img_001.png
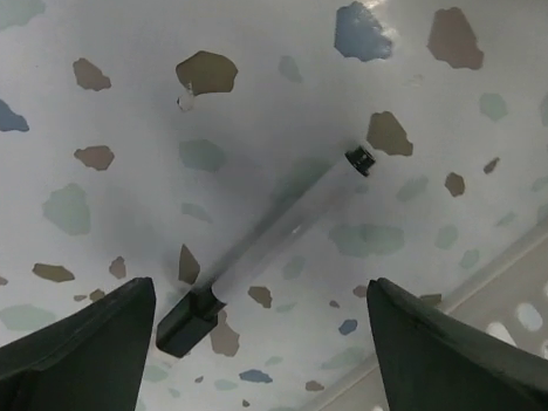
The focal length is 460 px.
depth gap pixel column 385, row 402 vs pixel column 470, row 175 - 3.9 cm.
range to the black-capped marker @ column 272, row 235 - 15.9 cm.
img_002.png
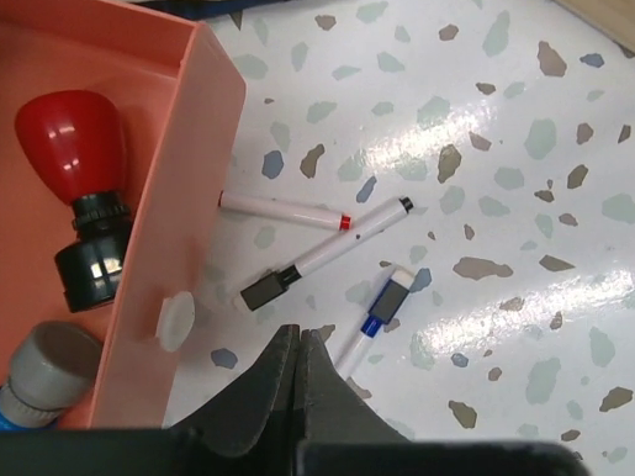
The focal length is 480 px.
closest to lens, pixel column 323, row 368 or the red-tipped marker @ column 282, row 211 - Pixel column 323, row 368.
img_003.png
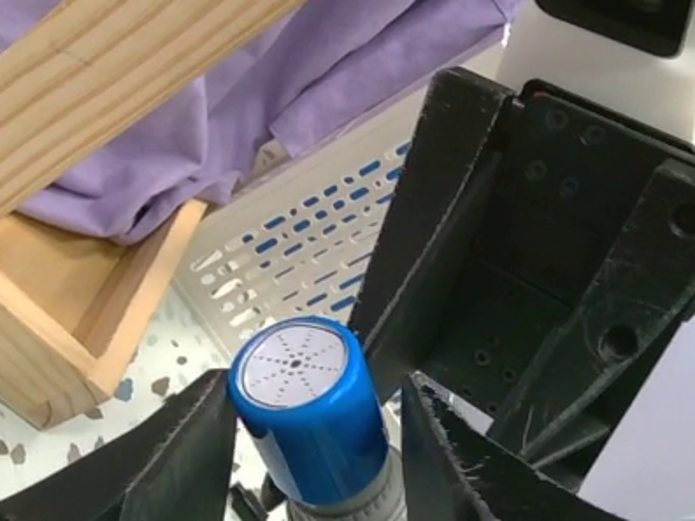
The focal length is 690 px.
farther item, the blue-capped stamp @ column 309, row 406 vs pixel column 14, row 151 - Pixel column 14, row 151.
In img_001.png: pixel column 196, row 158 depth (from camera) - 14.0 cm.
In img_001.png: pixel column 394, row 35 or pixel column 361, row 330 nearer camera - Pixel column 394, row 35.
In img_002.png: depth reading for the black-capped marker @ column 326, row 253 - 26.3 cm.
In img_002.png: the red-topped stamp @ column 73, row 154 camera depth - 17.3 cm.
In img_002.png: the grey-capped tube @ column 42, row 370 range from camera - 17.2 cm.
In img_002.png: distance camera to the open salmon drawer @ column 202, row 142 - 16.0 cm.
